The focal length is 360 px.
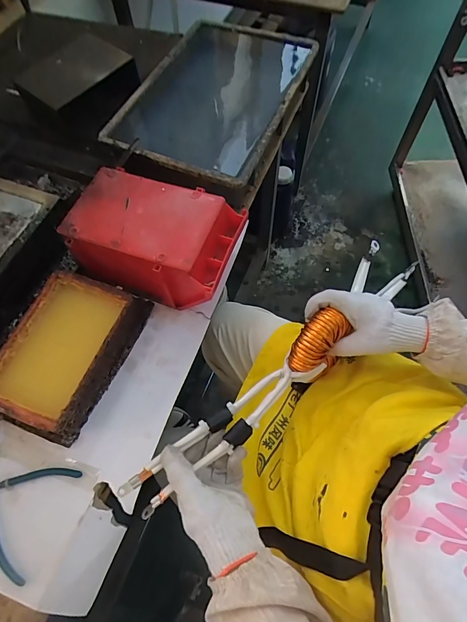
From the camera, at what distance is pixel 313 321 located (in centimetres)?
45.8

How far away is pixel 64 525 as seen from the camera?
448mm

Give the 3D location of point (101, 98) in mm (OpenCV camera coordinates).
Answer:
(-286, -459, 780)

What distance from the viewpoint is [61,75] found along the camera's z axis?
0.761 meters

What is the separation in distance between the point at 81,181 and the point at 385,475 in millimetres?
708

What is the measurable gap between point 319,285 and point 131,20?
1.261 metres

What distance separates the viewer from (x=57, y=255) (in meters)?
0.609

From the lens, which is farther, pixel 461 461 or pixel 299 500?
pixel 299 500

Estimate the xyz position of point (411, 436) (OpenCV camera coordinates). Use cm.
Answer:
(18.9, 13.3, 38.3)

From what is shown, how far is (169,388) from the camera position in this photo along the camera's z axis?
512mm

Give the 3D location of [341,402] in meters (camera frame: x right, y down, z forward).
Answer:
(0.149, 0.125, 0.495)

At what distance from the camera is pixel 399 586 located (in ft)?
0.656

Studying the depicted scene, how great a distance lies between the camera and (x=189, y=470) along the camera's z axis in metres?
0.402

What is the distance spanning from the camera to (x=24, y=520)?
0.449 m

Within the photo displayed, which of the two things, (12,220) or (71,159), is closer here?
(12,220)

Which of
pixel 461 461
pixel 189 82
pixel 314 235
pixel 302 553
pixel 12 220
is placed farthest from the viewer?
pixel 314 235

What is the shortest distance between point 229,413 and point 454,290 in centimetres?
123.0

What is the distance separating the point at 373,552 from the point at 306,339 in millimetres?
227

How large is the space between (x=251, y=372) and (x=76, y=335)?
0.271 meters

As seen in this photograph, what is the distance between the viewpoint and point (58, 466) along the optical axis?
0.477 meters

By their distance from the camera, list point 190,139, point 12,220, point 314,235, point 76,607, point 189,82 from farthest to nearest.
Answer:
point 314,235
point 189,82
point 190,139
point 12,220
point 76,607

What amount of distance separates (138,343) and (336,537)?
1.177 feet

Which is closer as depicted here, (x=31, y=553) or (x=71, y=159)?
(x=31, y=553)
